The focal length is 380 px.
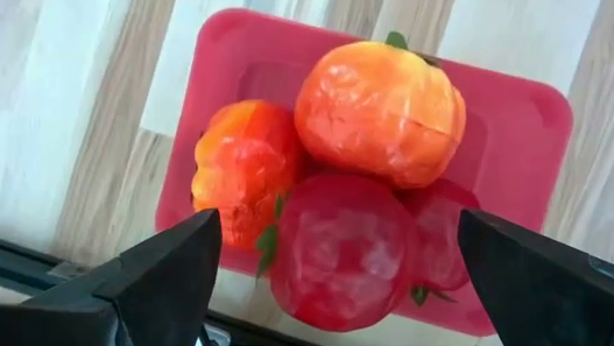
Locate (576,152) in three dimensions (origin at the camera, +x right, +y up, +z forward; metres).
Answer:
(0.178, 0.014, 0.247)

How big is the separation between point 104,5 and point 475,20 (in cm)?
24.9

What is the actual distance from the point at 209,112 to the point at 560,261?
222 mm

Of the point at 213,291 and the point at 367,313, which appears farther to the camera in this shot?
the point at 213,291

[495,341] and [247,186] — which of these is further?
[495,341]

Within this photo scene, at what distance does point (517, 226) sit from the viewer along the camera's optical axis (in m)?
0.092

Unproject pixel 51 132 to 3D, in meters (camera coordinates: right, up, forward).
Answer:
(-0.178, 0.028, 0.259)

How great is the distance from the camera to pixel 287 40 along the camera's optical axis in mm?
248

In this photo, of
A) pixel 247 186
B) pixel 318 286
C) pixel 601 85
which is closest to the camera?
pixel 318 286

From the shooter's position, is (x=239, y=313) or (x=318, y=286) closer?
(x=318, y=286)

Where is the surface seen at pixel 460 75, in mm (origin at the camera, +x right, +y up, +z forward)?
(101, 64, 246)

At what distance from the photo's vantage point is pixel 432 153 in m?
0.161

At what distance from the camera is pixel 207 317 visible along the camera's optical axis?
26.4cm

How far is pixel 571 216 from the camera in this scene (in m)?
0.251

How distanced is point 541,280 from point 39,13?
0.319m

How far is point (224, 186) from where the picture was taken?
7.00 inches

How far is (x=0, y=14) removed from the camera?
253 mm

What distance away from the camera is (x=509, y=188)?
0.251 m

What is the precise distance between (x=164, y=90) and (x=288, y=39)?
9.0 cm

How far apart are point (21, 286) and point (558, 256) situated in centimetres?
30.0

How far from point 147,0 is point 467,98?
224 mm

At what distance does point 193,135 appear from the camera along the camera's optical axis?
255mm

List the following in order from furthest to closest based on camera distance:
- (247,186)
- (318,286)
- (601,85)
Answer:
(601,85) → (247,186) → (318,286)
